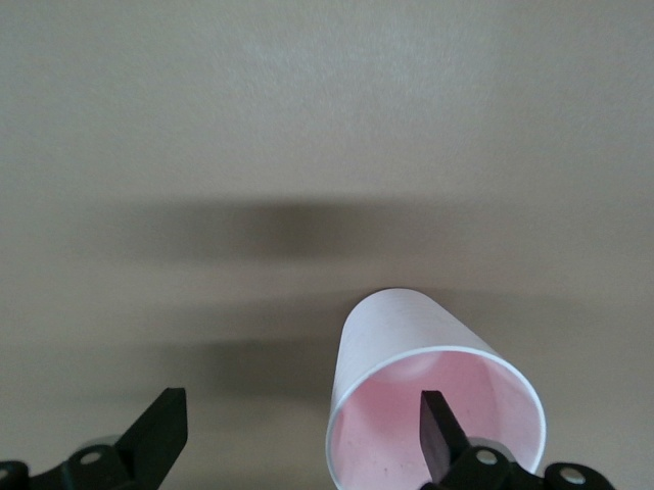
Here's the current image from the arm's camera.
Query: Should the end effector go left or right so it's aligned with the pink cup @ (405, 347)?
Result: Easy: right.
